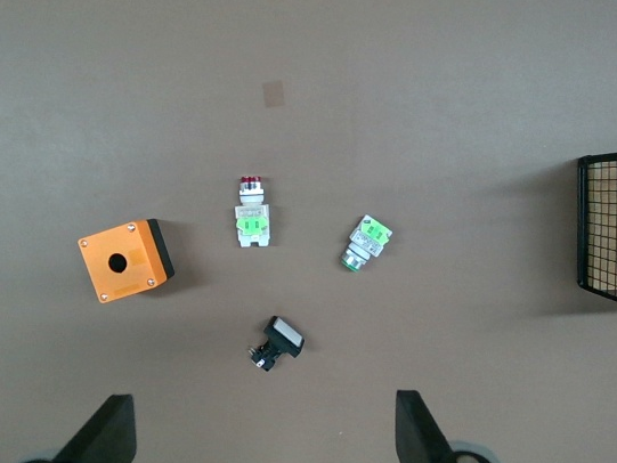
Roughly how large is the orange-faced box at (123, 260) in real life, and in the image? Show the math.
Real size ≈ 8.9 cm
Edge pixels: (89, 272), (165, 247)
Size in the image = √((165 − 89)² + (272 − 247)²) = 80 px
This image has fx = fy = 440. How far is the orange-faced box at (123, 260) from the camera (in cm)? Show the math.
Distance from the camera = focal length × real size ÷ size in the image = 440 × 8.9 ÷ 80 = 49.0 cm
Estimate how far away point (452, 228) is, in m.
0.53
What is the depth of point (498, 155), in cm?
52.0
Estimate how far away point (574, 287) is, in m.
0.53
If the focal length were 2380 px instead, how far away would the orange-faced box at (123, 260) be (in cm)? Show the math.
Distance from the camera = focal length × real size ÷ size in the image = 2380 × 8.9 ÷ 80 = 264.8 cm
